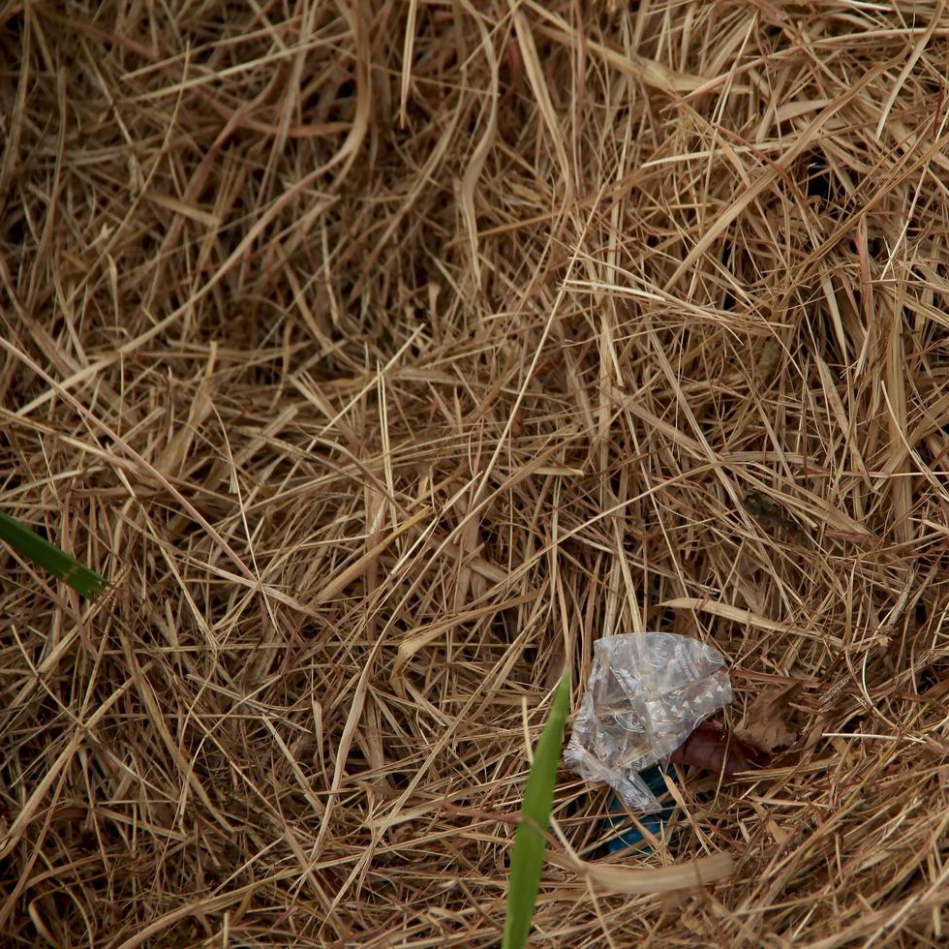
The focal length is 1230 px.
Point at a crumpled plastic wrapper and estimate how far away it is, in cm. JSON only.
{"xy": [644, 707], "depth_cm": 53.1}
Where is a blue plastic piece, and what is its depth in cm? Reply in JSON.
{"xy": [645, 819], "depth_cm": 53.1}
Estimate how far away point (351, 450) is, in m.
0.61
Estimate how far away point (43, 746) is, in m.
0.57
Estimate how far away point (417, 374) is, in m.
0.62
